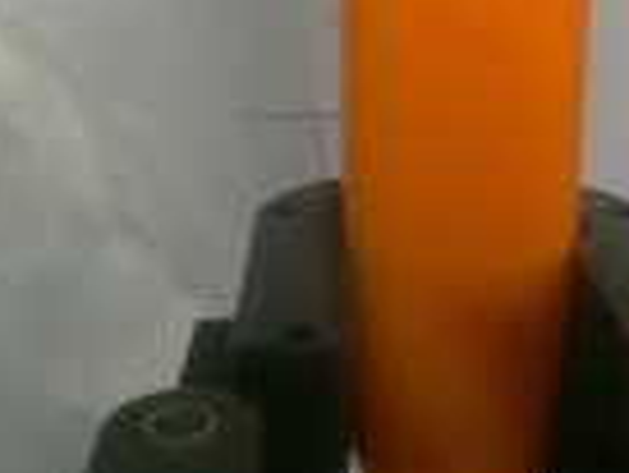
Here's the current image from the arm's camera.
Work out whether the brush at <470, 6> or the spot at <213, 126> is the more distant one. the spot at <213, 126>
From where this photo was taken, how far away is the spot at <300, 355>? ~7.6cm
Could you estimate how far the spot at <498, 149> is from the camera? ~8.4cm
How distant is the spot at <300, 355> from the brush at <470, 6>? ~3.2cm
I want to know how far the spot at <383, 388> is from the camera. ~9.1cm
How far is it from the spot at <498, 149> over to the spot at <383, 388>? ~2.4cm
